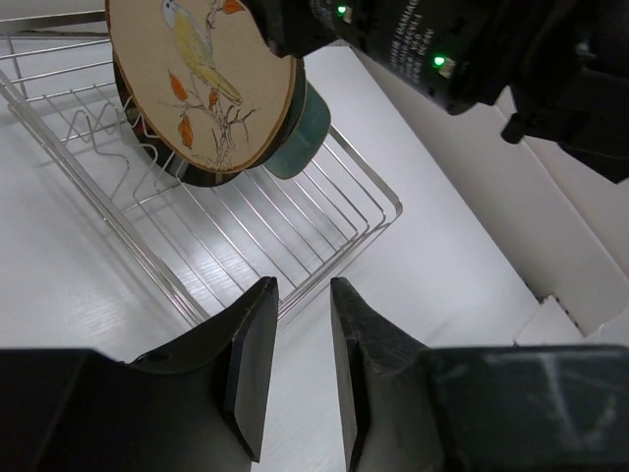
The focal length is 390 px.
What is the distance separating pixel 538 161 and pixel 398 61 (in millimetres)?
671

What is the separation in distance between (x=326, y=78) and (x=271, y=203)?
359 mm

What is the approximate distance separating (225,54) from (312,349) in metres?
0.340

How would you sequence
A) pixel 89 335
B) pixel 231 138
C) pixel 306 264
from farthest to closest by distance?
1. pixel 306 264
2. pixel 89 335
3. pixel 231 138

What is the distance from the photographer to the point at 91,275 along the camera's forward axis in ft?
1.306

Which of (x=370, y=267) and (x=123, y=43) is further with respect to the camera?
(x=370, y=267)

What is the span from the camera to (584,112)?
0.489ft

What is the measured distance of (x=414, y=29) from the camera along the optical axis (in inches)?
6.01

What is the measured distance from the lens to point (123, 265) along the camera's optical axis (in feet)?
1.370

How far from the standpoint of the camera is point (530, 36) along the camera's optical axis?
0.479 ft

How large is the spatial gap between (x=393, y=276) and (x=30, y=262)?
0.463m

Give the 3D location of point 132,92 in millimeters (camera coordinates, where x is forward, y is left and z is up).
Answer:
(381, 185, 148)

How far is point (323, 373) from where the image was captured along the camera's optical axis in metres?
0.472

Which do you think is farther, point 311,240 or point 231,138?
point 311,240

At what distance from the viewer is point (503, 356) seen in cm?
3.3

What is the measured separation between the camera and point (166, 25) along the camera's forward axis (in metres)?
0.325

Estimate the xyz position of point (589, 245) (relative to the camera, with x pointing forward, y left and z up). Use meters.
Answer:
(0.699, -0.500, -0.007)

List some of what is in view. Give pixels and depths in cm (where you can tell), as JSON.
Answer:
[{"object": "bird plate", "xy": [200, 84], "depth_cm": 33.6}, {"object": "rack wires", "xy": [296, 246]}]
